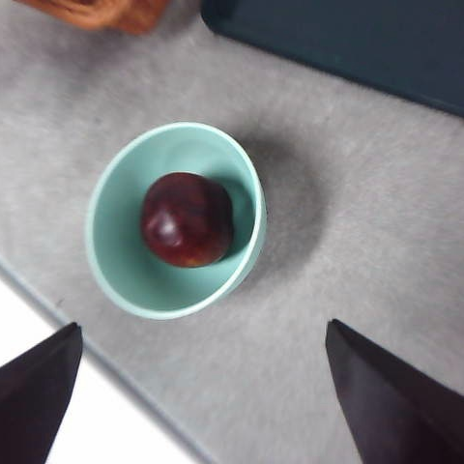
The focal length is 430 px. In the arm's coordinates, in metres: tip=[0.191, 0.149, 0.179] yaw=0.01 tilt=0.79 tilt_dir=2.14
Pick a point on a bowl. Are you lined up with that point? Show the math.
Bowl: at (119, 260)
Where the gripper would land if it went straight down: (330, 347)
Error right in the image ≈ -0.121 m
Error up in the image ≈ 0.054 m
Image right, in the arm's axes = (cos(yaw), sin(yaw)) = (cos(0.01), sin(0.01)) = (1.000, 0.010)
Image up, in the arm's axes = (-sin(yaw), cos(yaw)) = (-0.010, 1.000)
Move = error right · image right + error up · image up = -0.121 · (1.000, 0.010) + 0.054 · (-0.010, 1.000) = (-0.122, 0.053) m
Target = tip + move = (0.191, 0.149) + (-0.122, 0.053) = (0.069, 0.202) m
Distance to move = √((-0.122)² + 0.053²) = 0.133 m
Lined up (within 0.02 m)? 0.133 ≥ 0.02, so no
